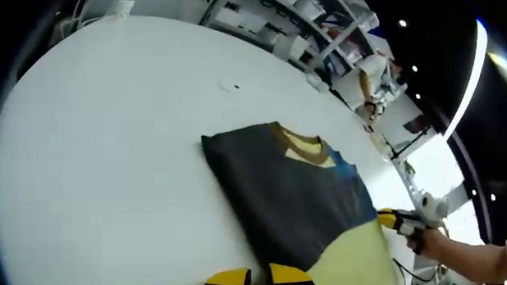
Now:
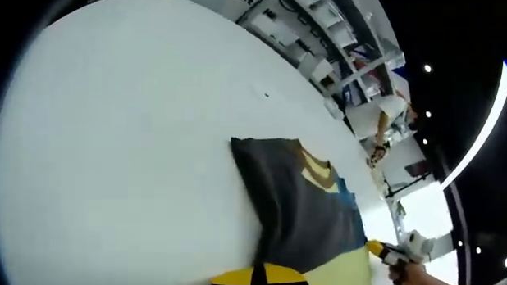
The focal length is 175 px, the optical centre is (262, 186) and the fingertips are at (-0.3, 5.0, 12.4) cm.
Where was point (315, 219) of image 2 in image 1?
[311, 199]
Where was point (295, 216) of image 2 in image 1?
[285, 203]
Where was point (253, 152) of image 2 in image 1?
[223, 147]
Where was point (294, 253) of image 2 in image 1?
[294, 243]
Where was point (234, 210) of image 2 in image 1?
[214, 211]
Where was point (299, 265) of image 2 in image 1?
[303, 256]
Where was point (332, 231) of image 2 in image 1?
[335, 207]
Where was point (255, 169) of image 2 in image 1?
[229, 164]
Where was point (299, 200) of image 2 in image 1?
[287, 184]
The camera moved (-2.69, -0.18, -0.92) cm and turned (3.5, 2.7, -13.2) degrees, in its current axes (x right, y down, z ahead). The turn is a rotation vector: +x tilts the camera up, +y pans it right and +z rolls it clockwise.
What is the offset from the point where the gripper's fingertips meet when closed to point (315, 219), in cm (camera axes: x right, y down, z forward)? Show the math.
In image 1: (311, 199)
Lens distortion: too large to triangulate
Estimated depth ≈ 21.3 cm
Right of the camera ≈ 6.7 cm
Down from the camera ≈ 4.2 cm
Offset = (right, down, depth) - fingertips = (6.7, 4.2, 21.3) - (-0.3, 5.0, 12.4) = (7.0, -0.8, 8.9) cm
Between the fingers? no
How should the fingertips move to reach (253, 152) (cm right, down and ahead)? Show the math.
In image 1: (223, 147)
Lens distortion: small
Without the rotation = (223, 147) rotated by (-3.5, -2.7, 13.2) degrees = (224, 149)
Parallax in x = 224 - 253 = -29 px
Pixels from centre = 224 - 262 = -38 px
Depth = (focal length * move right - pixels from centre * move ahead) / parallax = (175 * (-2.69) - (-38) * (-0.92)) / (-29) = (-470.75 - 34.96) / (-29) = -505.71 / (-29) = 17.4 cm
Right of the camera = (x - centre x) * depth / focal length = (253 - 262) * 17.4 / 175 = -0.9 cm
Down from the camera = (y - centre y) * depth / focal length = (152 - 186) * 17.4 / 175 = -3.4 cm
Offset = (right, down, depth) - fingertips = (-0.9, -3.4, 17.4) - (-0.3, 5.0, 12.4) = (-0.6, -8.4, 5.0) cm
Between the fingers? no
